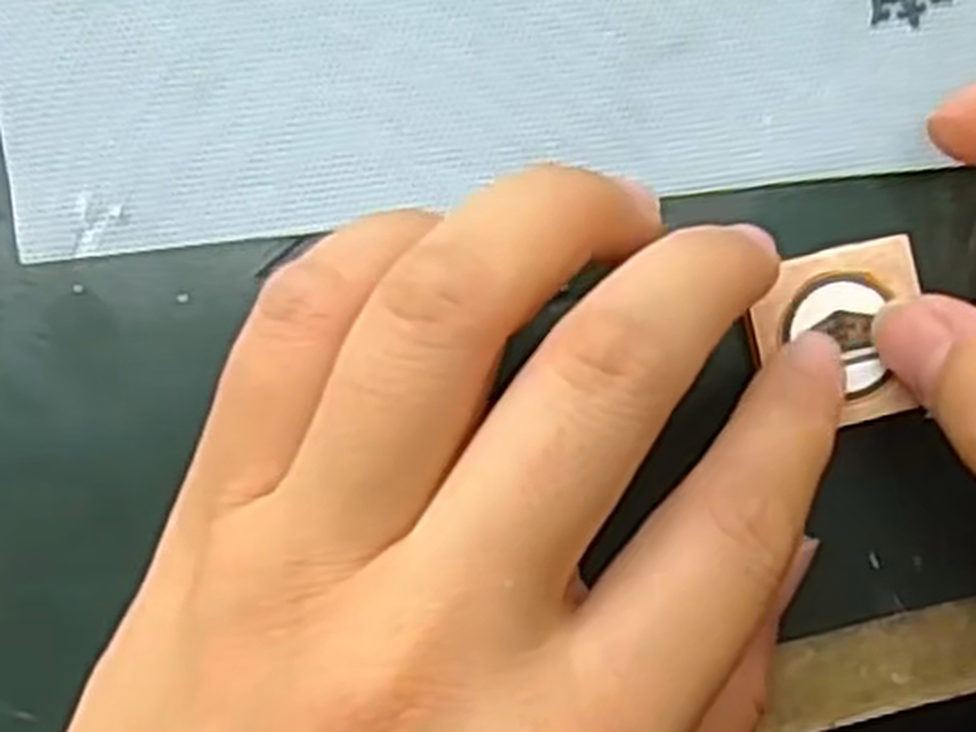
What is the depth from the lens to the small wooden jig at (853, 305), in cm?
19.8
